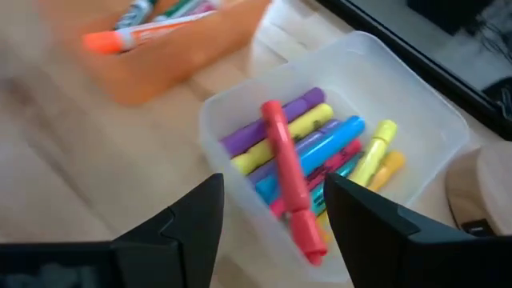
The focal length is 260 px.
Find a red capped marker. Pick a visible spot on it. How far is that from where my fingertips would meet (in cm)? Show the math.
Where the fingertips would meet: pixel (279, 187), depth ≈ 10.9 cm
Red capped marker: pixel (290, 178), depth ≈ 16.9 cm
Forward = object depth - fingertip depth = 16.9 - 10.9 = 6.0 cm
Right of the fingertips ≈ 1.3 cm
Down from the fingertips ≈ 0.4 cm
Total distance = sqrt(forward^2 + right^2 + down^2) = sqrt(6.0^2 + 1.3^2 + 0.4^2) = 6.2 cm
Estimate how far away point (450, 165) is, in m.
0.267
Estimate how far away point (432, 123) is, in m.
0.233
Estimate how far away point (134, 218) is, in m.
0.181
